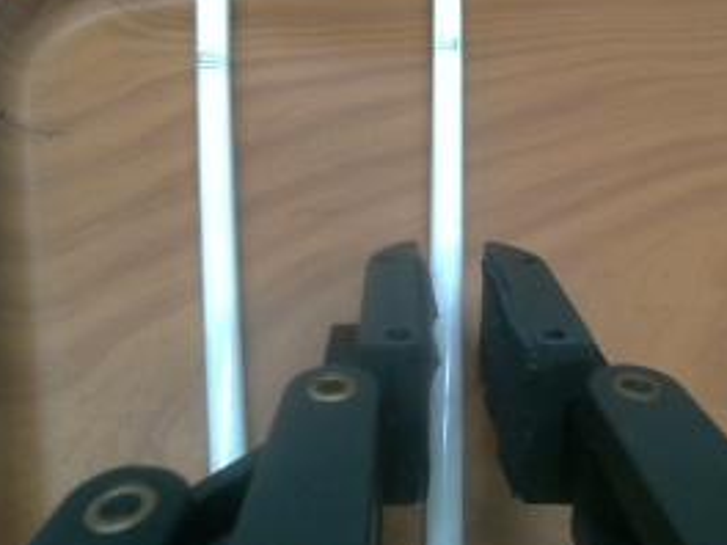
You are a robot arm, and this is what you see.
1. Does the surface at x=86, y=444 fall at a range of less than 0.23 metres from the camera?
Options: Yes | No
Yes
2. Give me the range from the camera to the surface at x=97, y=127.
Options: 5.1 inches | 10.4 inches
5.1 inches
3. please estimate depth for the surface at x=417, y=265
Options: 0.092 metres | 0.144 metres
0.092 metres
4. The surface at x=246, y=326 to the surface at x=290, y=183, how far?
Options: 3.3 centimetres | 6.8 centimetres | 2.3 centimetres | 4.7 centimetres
3.3 centimetres
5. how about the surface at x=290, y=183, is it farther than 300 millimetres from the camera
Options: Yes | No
No
